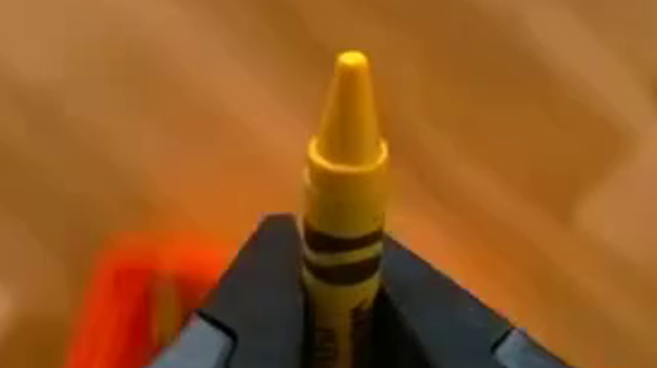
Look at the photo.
- nearest pick (the spot at pixel (244, 193), the yellow crayon @ (340, 210)): the yellow crayon @ (340, 210)
- the spot at pixel (427, 155)–the yellow crayon @ (340, 210) distance: 0.169 m
- est. distance the spot at pixel (484, 162) to the spot at pixel (244, 193): 0.076 m
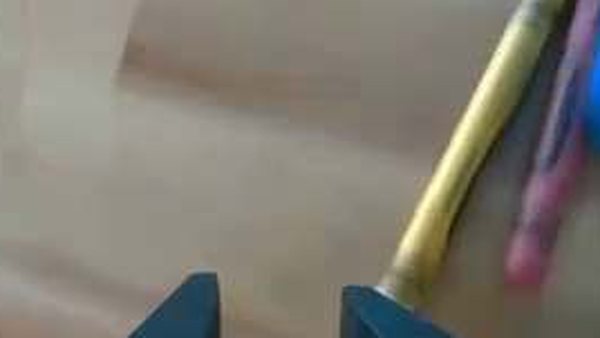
- the yellow crayon @ (486, 108)–the spot at pixel (204, 224) distance: 0.064 m
- est. distance the red crayon @ (565, 88) to the spot at pixel (598, 316): 0.046 m
